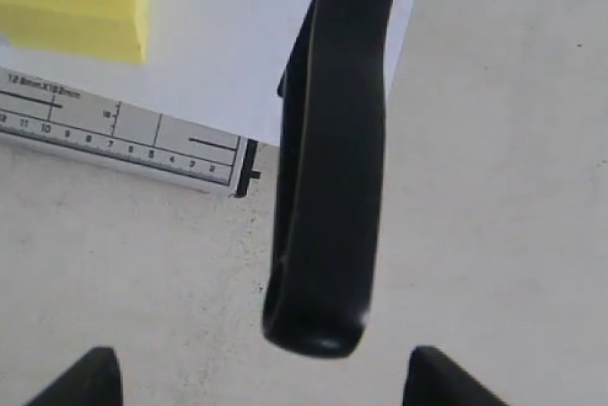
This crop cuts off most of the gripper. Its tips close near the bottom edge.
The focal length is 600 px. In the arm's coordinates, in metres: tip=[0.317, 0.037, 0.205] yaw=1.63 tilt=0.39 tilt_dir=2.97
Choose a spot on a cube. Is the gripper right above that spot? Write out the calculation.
Cube: at (75, 6)
Spot straight below the gripper: (224, 292)
Gap right in the picture ≈ -0.061 m
Gap up in the picture ≈ 0.116 m
Picture right, in the arm's axes = (cos(yaw), sin(yaw)) = (cos(1.63), sin(1.63)) = (-0.059, 0.998)
Picture up, in the arm's axes = (-sin(yaw), cos(yaw)) = (-0.998, -0.059)
Move = gap right × picture right + gap up × picture up = -0.061 × (-0.059, 0.998) + 0.116 × (-0.998, -0.059) = (-0.112, -0.068) m
Target = tip + move = (0.317, 0.037) + (-0.112, -0.068) = (0.205, -0.031) m
Length of the move = √((-0.112)² + (-0.068)²) = 0.131 m
Lined up (within 0.02 m)? 0.131 ≥ 0.02, so no
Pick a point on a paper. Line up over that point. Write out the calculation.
Paper: at (227, 14)
Spot straight below the gripper: (224, 292)
Gap right in the picture ≈ -0.002 m
Gap up in the picture ≈ 0.139 m
Picture right, in the arm's axes = (cos(yaw), sin(yaw)) = (cos(1.63), sin(1.63)) = (-0.059, 0.998)
Picture up, in the arm's axes = (-sin(yaw), cos(yaw)) = (-0.998, -0.059)
Move = gap right × picture right + gap up × picture up = -0.002 × (-0.059, 0.998) + 0.139 × (-0.998, -0.059) = (-0.139, -0.010) m
Target = tip + move = (0.317, 0.037) + (-0.139, -0.010) = (0.178, 0.027) m
Length of the move = √((-0.139)² + (-0.010)²) = 0.139 m
Lined up before the move (within 0.02 m)? 0.139 ≥ 0.02, so no
